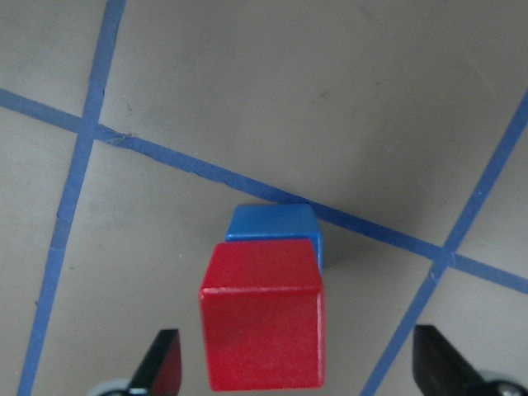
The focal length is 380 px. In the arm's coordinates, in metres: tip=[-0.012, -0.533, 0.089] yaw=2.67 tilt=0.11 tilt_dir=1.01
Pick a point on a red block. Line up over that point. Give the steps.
Red block: pixel (261, 290)
Spot straight below the gripper: (293, 336)
Gap right in the picture ≈ -0.013 m
Gap up in the picture ≈ 0.023 m
Picture right, in the arm's axes = (cos(yaw), sin(yaw)) = (cos(2.67), sin(2.67)) = (-0.891, 0.454)
Picture up, in the arm's axes = (-sin(yaw), cos(yaw)) = (-0.454, -0.891)
Move = gap right * picture right + gap up * picture up = -0.013 * (-0.891, 0.454) + 0.023 * (-0.454, -0.891) = (0.001, -0.026) m
New position = tip + move = (-0.012, -0.533) + (0.001, -0.026) = (-0.011, -0.559) m
Length of the move = sqrt(0.001^2 + (-0.026)^2) = 0.026 m
Lined up before moving (within 0.02 m)? 0.026 >= 0.02, so no
